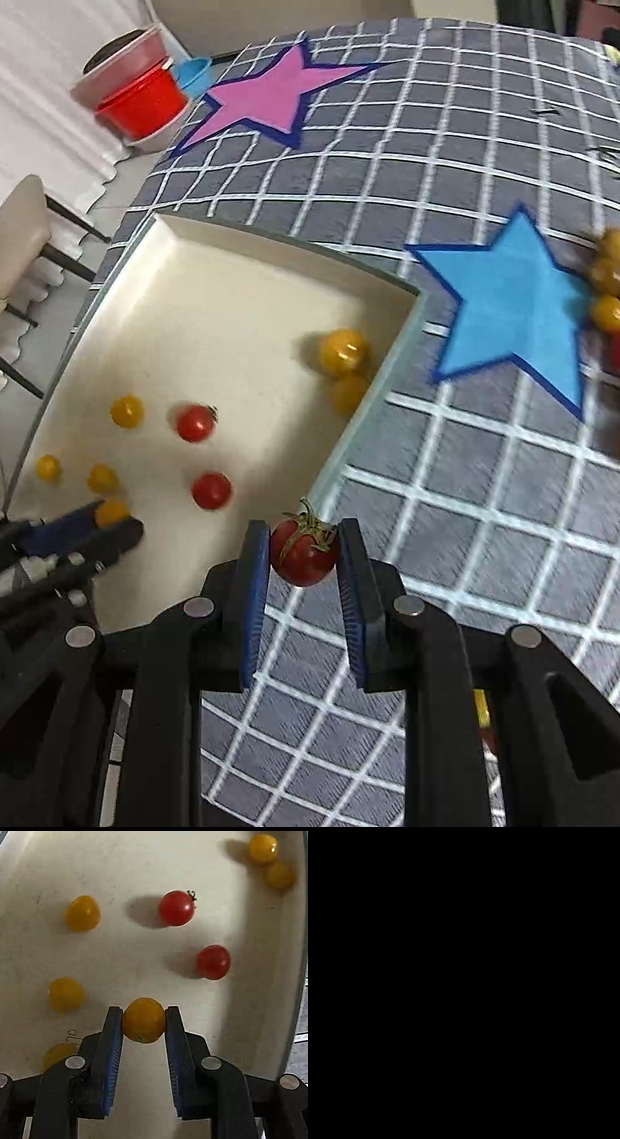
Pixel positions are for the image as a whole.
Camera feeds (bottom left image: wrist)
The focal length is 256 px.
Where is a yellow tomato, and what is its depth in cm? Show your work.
Position in the image: (144, 1020)
Opposite edges: (143, 997), (143, 1043)
Size in pixels = 1043 - 997 = 46 px
Actual size ~ 2.2 cm
Depth = focal length * actual size / size in pixels = 256 * 2.2 / 46 = 12.2 cm
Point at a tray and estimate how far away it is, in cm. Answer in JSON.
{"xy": [305, 931], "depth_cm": 14.2}
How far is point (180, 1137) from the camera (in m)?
0.139
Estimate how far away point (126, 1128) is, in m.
0.138
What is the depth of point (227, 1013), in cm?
15.8
